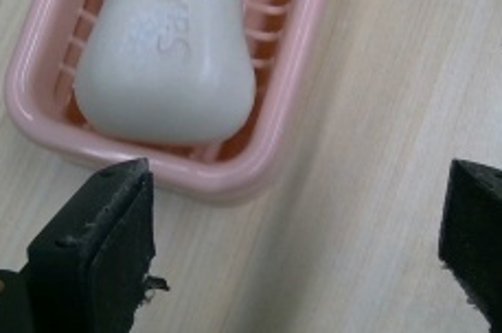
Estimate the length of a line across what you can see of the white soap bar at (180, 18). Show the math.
Physical size: about 3.9 cm
Opposite edges: (99, 11), (241, 24)
Size in pixels = sqrt((241 - 99)^2 + (24 - 11)^2) = 143 px
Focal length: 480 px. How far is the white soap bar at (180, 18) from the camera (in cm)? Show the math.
Depth = focal length * physical size / size in pixels = 480 * 3.9 / 143 = 13.1 cm
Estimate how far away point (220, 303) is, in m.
0.16
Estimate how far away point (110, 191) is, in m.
0.08
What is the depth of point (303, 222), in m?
0.16
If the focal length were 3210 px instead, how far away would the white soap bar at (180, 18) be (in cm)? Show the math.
Depth = focal length * physical size / size in pixels = 3210 * 3.9 / 143 = 87.5 cm
